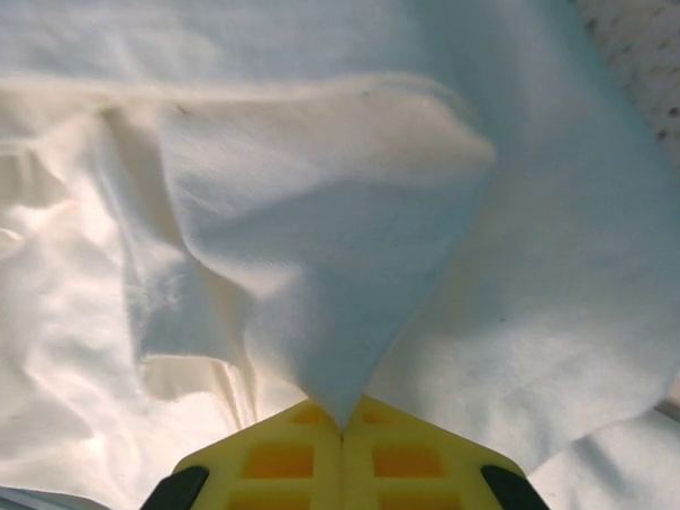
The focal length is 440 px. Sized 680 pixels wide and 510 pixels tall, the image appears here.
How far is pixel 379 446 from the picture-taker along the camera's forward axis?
7.0 centimetres

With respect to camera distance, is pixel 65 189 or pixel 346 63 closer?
pixel 346 63

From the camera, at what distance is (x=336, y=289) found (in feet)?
0.320

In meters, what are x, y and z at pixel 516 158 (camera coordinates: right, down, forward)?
(0.040, -0.022, 0.100)

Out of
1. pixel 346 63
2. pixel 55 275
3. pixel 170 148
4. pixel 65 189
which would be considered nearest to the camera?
pixel 346 63

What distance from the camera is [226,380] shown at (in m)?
0.128

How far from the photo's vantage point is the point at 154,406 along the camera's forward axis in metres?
0.151

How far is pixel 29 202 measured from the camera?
143mm

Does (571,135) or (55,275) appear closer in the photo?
(571,135)

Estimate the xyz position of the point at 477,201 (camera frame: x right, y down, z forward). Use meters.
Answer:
(0.031, -0.012, 0.100)

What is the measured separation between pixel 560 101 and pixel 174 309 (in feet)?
0.345

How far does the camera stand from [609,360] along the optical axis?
0.106m

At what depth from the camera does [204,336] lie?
113 millimetres

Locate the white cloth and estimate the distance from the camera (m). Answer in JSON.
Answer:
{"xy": [313, 206], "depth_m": 0.105}

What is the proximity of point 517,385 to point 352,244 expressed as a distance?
0.186ft

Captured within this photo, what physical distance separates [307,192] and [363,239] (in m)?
0.018

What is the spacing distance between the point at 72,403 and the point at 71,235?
67 millimetres

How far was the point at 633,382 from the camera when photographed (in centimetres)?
10.4
